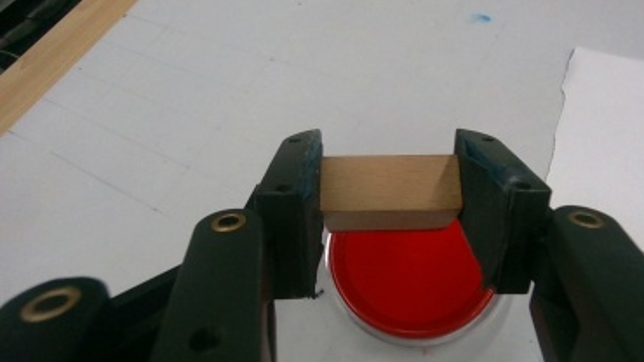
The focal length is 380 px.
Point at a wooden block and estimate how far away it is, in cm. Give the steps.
Location: (390, 192)
Edge pixels: (391, 155), (391, 228)
Size in pixels = 228 − 155 = 73 px
Actual size ≈ 1.8 cm
Depth = focal length × actual size / size in pixels = 380 × 1.8 / 73 = 9.4 cm
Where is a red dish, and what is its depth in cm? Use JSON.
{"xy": [409, 282], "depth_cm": 15.9}
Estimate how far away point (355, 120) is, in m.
0.218
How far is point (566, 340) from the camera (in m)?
0.064
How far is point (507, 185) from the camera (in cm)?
7.3
